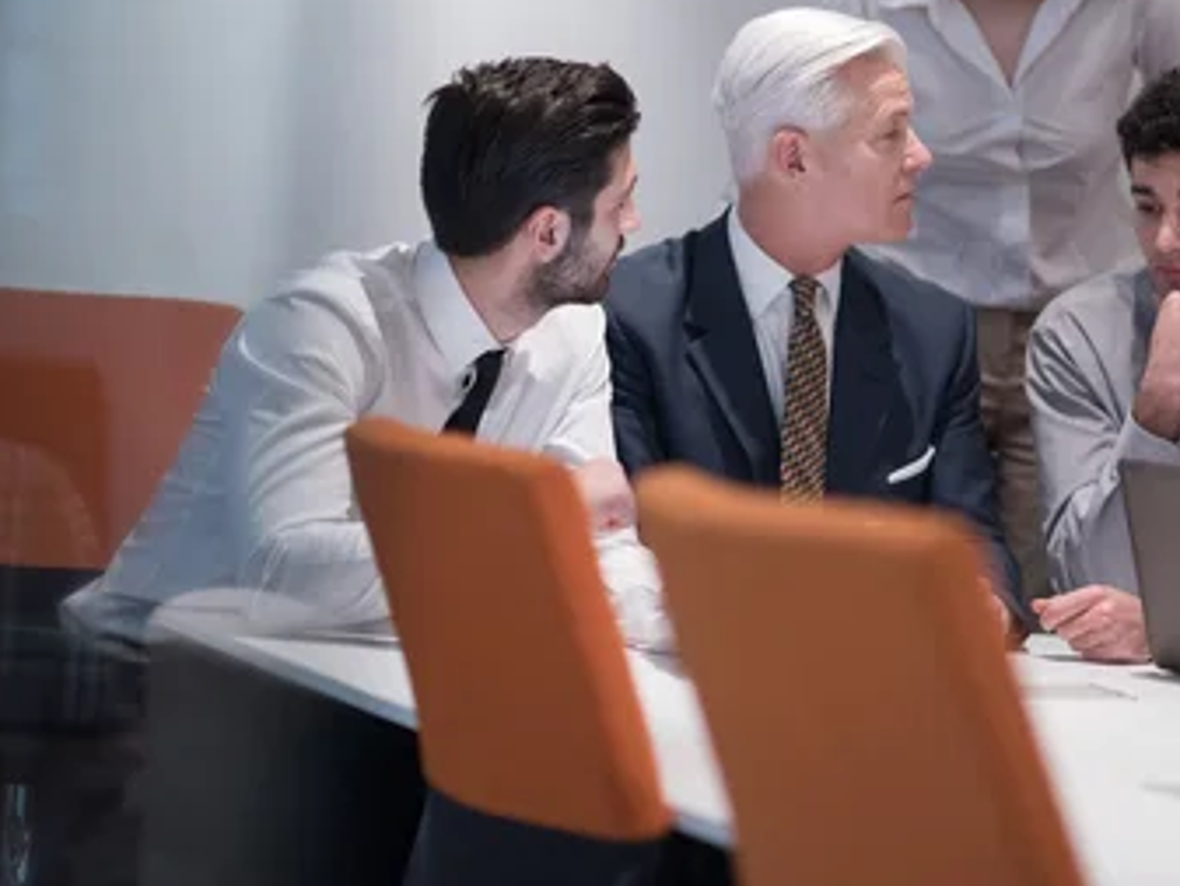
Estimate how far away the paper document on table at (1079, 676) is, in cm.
373.0
